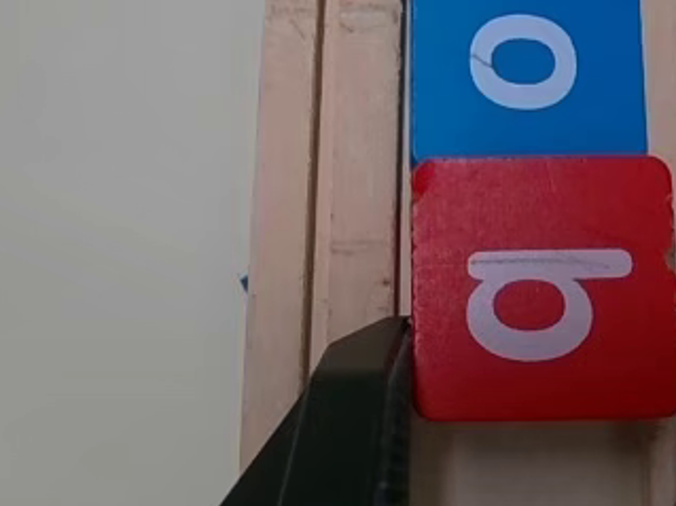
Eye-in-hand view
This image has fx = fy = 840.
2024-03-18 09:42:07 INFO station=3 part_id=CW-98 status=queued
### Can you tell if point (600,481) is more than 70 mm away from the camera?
yes

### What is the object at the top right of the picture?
A blue tile with a white letter

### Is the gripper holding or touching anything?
The dark gripper finger appears to be against the left edge of the red letter tile.

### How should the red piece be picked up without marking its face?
Grip it gently by its edges

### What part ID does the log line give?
CW-98

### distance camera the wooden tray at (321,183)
approx. 121 mm

